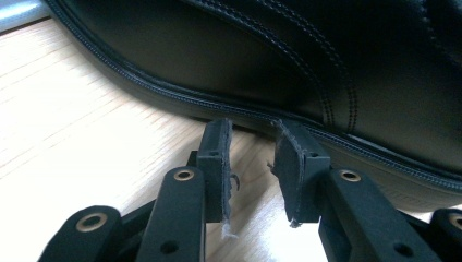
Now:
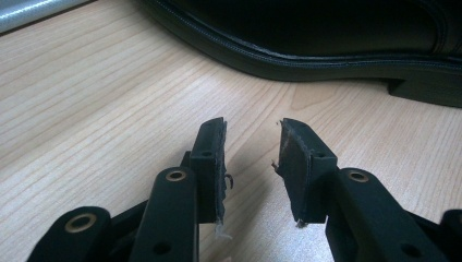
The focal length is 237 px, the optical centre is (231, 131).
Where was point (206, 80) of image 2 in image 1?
hidden
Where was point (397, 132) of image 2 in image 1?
hidden
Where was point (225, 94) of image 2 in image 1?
hidden
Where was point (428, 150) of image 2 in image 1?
hidden
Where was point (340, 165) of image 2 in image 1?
hidden
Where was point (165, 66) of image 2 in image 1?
hidden
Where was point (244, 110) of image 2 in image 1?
hidden
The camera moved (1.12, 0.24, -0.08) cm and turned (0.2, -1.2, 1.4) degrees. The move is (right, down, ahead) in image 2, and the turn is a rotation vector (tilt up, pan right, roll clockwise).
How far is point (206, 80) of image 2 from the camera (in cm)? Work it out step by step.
Same point in image 1: hidden, so can't triangulate
Depth ≈ 14.6 cm
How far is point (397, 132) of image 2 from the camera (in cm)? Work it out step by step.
Same point in image 1: hidden, so can't triangulate
Depth ≈ 14.6 cm
